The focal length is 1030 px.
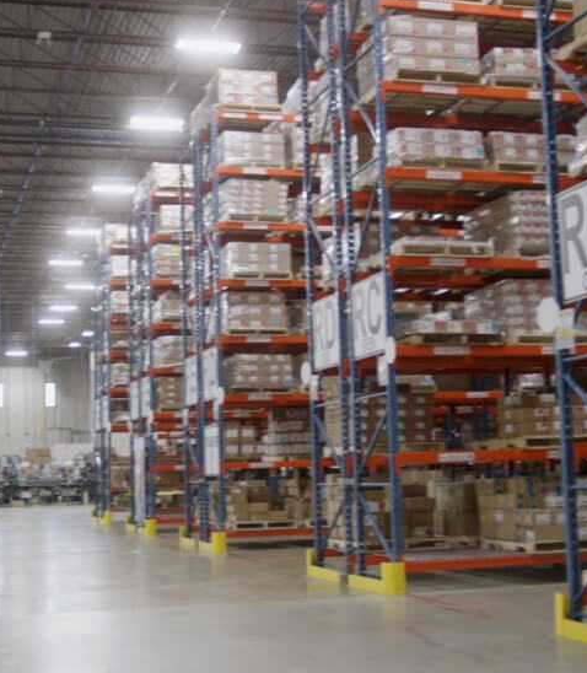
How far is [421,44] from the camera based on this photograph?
922 centimetres

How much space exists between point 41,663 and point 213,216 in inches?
351

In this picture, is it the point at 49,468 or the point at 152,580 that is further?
the point at 49,468

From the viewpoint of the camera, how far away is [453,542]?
10.2m

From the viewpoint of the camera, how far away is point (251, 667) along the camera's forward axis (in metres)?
5.63

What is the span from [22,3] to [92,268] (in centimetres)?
2169

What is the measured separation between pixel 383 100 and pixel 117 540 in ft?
32.7

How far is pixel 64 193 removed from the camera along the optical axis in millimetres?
29364

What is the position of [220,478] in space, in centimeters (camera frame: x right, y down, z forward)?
(-97, 189, 1373)

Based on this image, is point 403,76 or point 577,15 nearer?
point 577,15

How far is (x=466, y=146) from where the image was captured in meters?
9.51

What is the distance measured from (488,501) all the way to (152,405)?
353 inches

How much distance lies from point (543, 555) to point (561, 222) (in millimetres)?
3953

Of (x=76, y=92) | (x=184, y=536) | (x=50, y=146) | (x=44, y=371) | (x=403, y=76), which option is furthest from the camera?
(x=44, y=371)

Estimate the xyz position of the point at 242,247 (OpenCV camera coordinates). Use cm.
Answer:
(-67, -117, 1357)

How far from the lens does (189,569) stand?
11.6 meters

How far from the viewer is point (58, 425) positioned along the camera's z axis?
168 feet

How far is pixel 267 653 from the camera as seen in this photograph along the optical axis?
6032mm

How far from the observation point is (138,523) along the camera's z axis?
61.6 feet

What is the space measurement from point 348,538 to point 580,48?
15.8 feet

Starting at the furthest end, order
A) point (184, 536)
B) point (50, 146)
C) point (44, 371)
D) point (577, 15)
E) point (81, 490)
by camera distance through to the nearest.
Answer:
point (44, 371)
point (81, 490)
point (50, 146)
point (184, 536)
point (577, 15)

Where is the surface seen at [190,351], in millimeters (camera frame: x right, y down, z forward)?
(-1660, 249, 16683)

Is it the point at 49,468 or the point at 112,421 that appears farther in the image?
the point at 49,468
